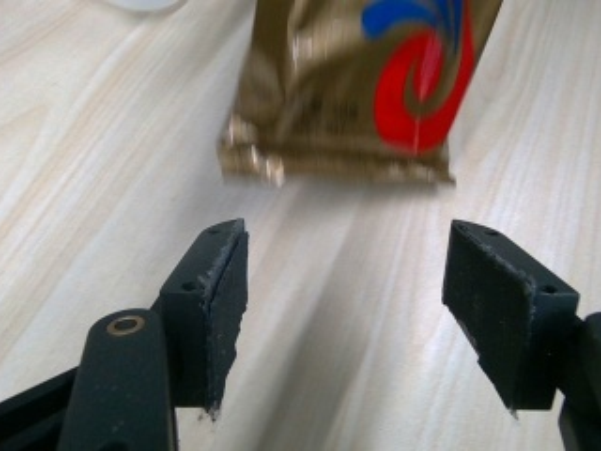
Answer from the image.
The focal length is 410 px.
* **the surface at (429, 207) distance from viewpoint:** 16.2 centimeters
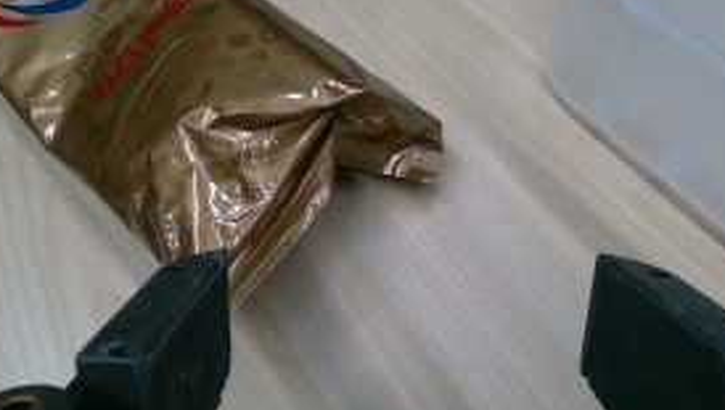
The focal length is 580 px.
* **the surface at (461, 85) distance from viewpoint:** 19.6 centimeters
